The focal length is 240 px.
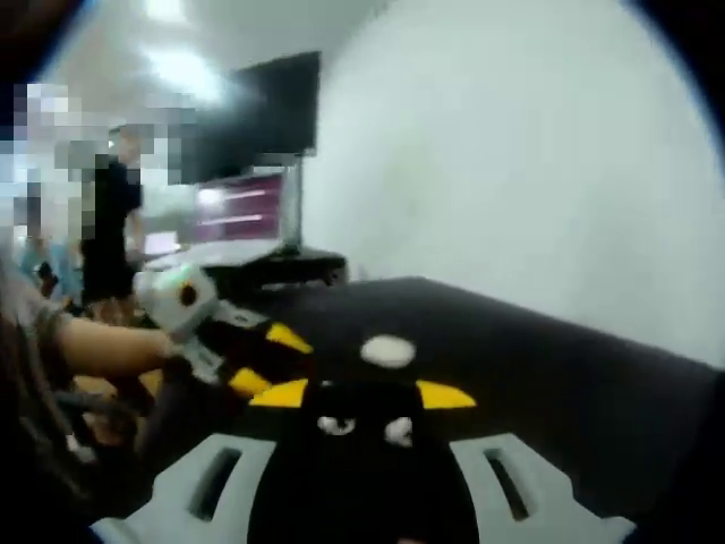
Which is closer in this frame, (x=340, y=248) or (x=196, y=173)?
(x=196, y=173)

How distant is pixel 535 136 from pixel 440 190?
35.1 centimetres

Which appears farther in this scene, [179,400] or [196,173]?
[196,173]

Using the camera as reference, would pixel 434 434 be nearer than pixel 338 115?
Yes

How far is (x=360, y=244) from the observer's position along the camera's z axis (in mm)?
1184

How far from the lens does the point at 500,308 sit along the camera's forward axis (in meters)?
0.470

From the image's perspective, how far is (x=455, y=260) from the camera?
2.207 ft

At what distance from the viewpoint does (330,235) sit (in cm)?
155.3

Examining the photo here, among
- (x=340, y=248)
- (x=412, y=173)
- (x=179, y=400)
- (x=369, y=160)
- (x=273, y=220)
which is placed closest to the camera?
(x=179, y=400)

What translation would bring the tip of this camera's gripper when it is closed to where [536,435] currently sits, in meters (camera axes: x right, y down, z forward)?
(0.140, 0.087, 0.003)

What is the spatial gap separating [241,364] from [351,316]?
0.269 m

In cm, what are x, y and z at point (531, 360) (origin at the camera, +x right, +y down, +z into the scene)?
(23.0, 12.0, 25.3)

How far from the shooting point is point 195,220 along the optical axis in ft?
2.288

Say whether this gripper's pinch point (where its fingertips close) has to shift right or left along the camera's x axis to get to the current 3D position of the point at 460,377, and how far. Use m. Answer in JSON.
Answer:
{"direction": "right", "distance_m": 0.102}

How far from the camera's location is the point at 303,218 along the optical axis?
2.103 meters

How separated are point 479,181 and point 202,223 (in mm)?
891

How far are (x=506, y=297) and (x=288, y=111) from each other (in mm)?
762

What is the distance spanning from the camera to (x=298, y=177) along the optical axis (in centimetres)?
207.4

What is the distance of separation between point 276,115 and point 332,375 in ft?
2.160

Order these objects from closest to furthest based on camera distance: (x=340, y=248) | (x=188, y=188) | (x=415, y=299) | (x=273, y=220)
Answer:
(x=415, y=299) < (x=273, y=220) < (x=340, y=248) < (x=188, y=188)

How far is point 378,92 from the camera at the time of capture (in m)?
0.853

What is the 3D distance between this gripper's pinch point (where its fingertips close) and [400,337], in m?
0.246

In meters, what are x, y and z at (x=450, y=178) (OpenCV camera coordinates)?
(0.256, -0.280, 0.637)

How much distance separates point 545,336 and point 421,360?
0.239 metres

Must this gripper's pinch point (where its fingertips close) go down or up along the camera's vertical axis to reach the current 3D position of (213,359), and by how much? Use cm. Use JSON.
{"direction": "down", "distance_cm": 3.0}

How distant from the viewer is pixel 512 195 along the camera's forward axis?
47.0 centimetres

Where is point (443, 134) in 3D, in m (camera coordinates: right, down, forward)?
(0.244, -0.426, 0.617)
